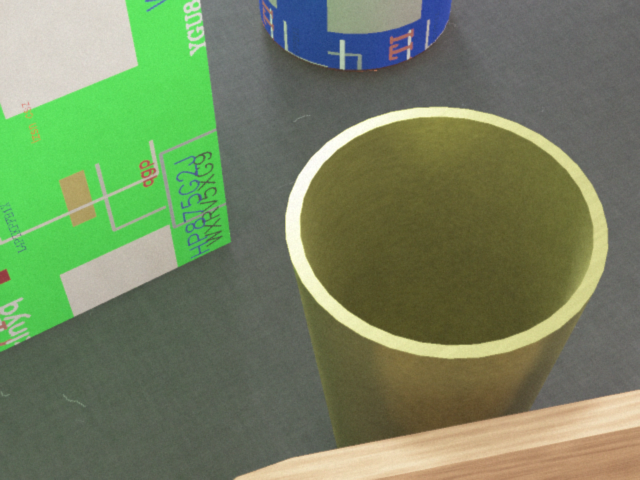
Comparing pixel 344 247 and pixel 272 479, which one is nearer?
pixel 272 479

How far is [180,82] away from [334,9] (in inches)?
4.03

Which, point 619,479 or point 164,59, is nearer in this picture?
point 619,479

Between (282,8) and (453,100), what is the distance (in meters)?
0.070

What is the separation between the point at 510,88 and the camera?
39.9 cm

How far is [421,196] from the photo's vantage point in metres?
0.276

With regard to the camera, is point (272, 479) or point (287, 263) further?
point (287, 263)

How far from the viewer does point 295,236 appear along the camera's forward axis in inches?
9.27

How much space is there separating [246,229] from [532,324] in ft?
0.384

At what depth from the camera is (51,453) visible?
31.1cm

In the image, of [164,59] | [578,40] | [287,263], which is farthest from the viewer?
[578,40]

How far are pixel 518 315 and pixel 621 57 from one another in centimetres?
16.4

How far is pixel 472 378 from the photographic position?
22.5 centimetres

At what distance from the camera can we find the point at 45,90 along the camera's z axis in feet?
0.885

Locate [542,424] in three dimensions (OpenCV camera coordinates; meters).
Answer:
(0.045, 0.038, 0.220)

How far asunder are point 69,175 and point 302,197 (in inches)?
3.29

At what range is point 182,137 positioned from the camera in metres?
0.309

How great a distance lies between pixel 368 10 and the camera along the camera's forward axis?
14.86 inches

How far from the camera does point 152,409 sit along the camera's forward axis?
12.56 inches

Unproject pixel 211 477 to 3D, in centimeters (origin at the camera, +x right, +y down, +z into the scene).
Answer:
(-3.1, 6.7, 30.6)

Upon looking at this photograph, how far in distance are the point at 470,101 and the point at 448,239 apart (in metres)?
0.122

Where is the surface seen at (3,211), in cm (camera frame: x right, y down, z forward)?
(-8.5, -0.8, 29.1)

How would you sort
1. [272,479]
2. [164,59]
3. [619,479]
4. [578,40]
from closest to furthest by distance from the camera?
[272,479]
[619,479]
[164,59]
[578,40]
